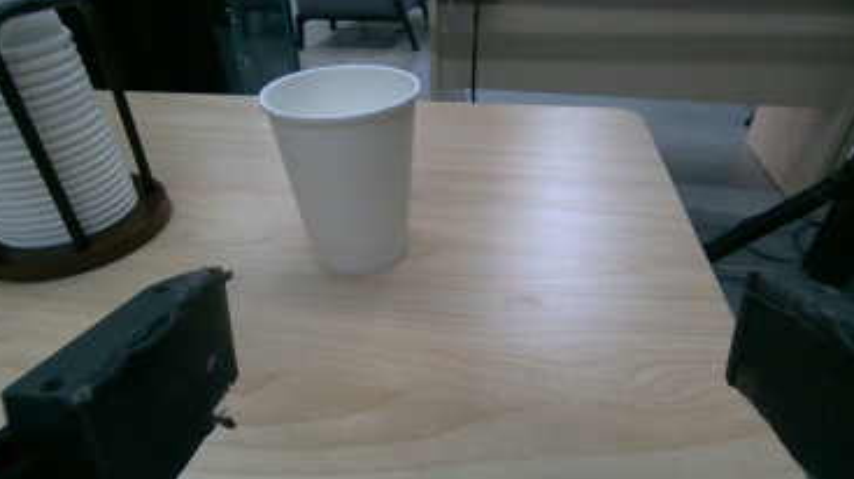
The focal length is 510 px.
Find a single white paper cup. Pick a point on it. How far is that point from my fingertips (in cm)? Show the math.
Where the fingertips would meet: at (478, 284), depth: about 11.2 cm
Single white paper cup: at (347, 170), depth: about 22.5 cm
Ahead = object depth - fingertip depth = 22.5 - 11.2 = 11.3 cm
Right of the fingertips: about -4.9 cm
Down from the fingertips: about -4.4 cm
Straight-line distance = sqrt(ahead^2 + right^2 + down^2) = sqrt(11.3^2 + (-4.9)^2 + (-4.4)^2) = 13.1 cm
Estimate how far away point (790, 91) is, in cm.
141.0
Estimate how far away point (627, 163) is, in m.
0.37
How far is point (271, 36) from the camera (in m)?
1.86
